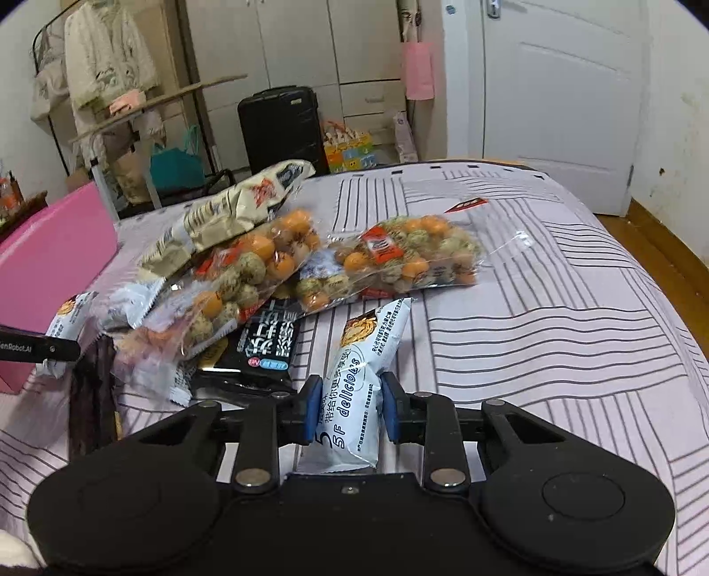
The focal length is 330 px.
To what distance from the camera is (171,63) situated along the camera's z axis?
120.3 cm

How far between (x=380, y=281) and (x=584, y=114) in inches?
55.36

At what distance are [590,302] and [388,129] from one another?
168.9 centimetres

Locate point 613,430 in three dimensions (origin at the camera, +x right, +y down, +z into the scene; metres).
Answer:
(0.142, 0.065, 0.127)

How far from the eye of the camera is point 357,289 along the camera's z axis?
0.223 metres

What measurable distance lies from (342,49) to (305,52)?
0.614 ft

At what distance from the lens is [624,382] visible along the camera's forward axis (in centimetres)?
14.6

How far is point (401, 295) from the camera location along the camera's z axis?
0.757ft

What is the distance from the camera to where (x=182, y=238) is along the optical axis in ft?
0.757

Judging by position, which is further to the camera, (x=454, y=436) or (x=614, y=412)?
(x=614, y=412)

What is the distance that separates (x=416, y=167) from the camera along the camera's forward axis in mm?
444

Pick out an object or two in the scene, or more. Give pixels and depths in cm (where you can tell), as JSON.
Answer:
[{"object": "pink box", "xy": [53, 248]}, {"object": "white door", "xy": [563, 98], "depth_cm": 89.4}, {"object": "black suitcase", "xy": [279, 129], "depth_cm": 133.3}]

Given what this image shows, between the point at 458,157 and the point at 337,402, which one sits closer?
the point at 337,402

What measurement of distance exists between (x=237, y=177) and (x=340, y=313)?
5.609ft

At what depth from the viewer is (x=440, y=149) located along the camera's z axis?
3.947 feet

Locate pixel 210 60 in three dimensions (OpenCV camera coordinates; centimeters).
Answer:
(-68.9, -124.1, 119.1)

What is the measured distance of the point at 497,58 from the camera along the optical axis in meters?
0.841

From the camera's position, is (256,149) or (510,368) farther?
(256,149)
